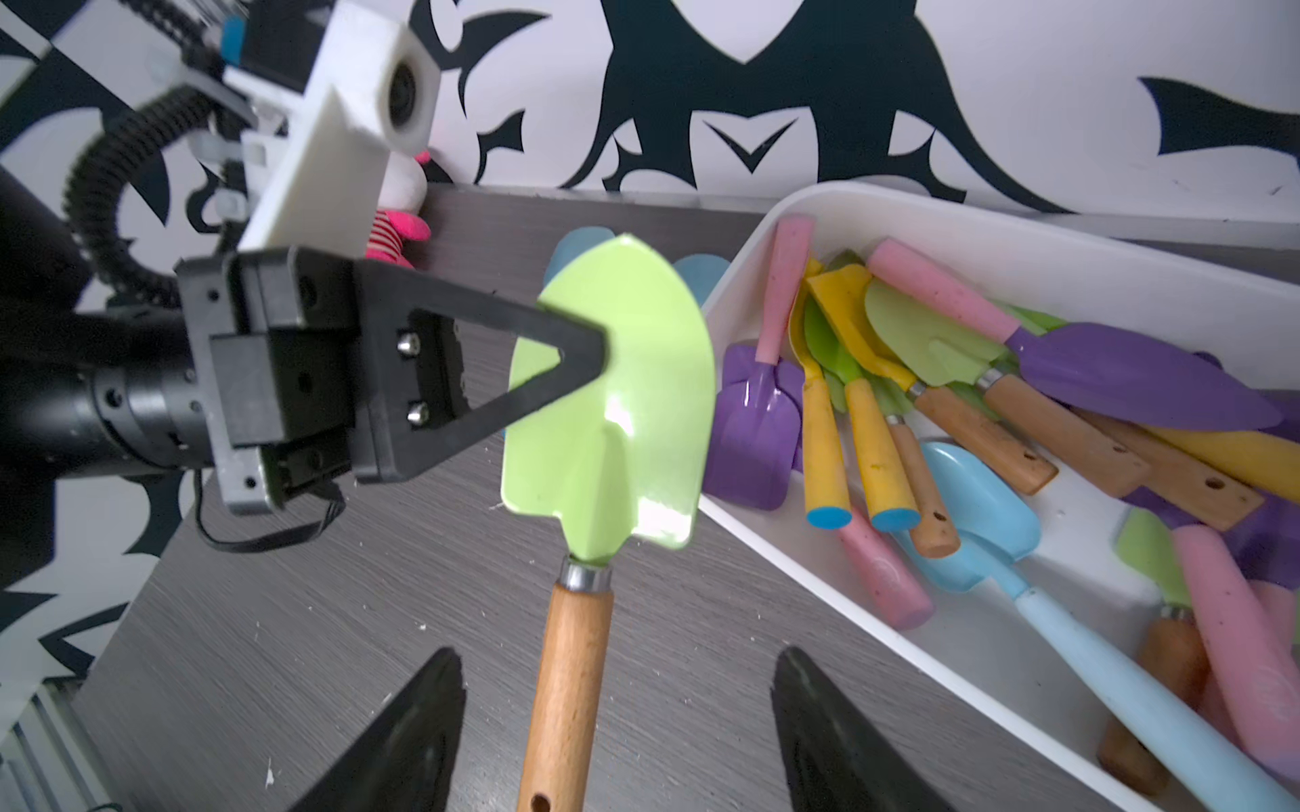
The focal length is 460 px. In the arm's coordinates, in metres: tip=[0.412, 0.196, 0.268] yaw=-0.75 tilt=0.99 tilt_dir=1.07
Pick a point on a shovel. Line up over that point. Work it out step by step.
Shovel: pixel (613, 408)
Spot straight below the gripper: (757, 665)
Error right in the picture ≈ -0.017 m
Error up in the picture ≈ 0.073 m
Picture right, in the arm's axes = (cos(yaw), sin(yaw)) = (cos(-0.75), sin(-0.75)) = (0.732, -0.682)
Picture up, in the arm's axes = (-sin(yaw), cos(yaw)) = (0.682, 0.732)
Move = error right * picture right + error up * picture up = -0.017 * (0.732, -0.682) + 0.073 * (0.682, 0.732) = (0.037, 0.065) m
New position = tip + move = (0.412, 0.196) + (0.037, 0.065) = (0.449, 0.261) m
Length of the move = sqrt(0.037^2 + 0.065^2) = 0.075 m
Lined up already (within 0.02 m)? 0.075 >= 0.02, so no
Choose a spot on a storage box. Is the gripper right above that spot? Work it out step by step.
Storage box: pixel (1020, 253)
Spot straight below the gripper: (757, 665)
Error right in the picture ≈ 0.198 m
Error up in the picture ≈ 0.222 m
Picture right, in the arm's axes = (cos(yaw), sin(yaw)) = (cos(-0.75), sin(-0.75)) = (0.732, -0.682)
Picture up, in the arm's axes = (-sin(yaw), cos(yaw)) = (0.682, 0.732)
Move = error right * picture right + error up * picture up = 0.198 * (0.732, -0.682) + 0.222 * (0.682, 0.732) = (0.296, 0.027) m
New position = tip + move = (0.412, 0.196) + (0.296, 0.027) = (0.708, 0.223) m
Length of the move = sqrt(0.296^2 + 0.027^2) = 0.297 m
Lined up (within 0.02 m)? 0.297 >= 0.02, so no
